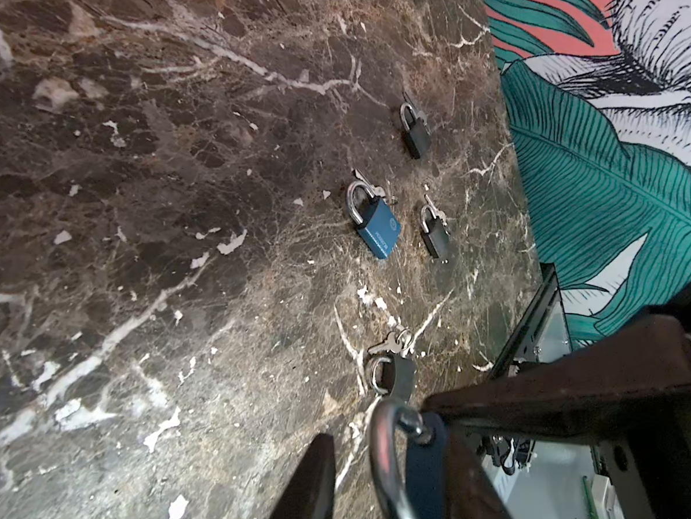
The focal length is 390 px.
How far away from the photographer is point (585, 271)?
685 mm

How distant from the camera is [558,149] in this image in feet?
2.124

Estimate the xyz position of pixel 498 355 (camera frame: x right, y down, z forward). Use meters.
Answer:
(0.201, 0.115, 0.501)

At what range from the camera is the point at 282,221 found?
0.867 ft

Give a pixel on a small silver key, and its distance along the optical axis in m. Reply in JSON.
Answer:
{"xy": [395, 340], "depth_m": 0.341}

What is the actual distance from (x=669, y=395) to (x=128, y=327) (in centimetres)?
21.1

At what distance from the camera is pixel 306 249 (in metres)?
0.277

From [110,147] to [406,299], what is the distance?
0.250m

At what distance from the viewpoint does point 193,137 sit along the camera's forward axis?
0.732 feet

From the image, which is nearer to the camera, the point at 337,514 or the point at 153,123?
the point at 153,123

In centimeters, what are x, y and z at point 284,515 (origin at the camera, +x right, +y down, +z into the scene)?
(-1.0, 4.1, 7.3)

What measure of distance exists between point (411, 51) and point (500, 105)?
0.260 m

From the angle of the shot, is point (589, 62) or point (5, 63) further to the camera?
point (589, 62)

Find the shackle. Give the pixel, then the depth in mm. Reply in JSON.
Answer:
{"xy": [390, 488], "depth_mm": 87}

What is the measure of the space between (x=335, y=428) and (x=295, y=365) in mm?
57

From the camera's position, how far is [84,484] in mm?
181

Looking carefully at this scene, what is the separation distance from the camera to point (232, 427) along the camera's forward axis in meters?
0.231

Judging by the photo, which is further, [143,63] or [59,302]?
[143,63]

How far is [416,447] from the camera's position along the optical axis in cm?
11.5
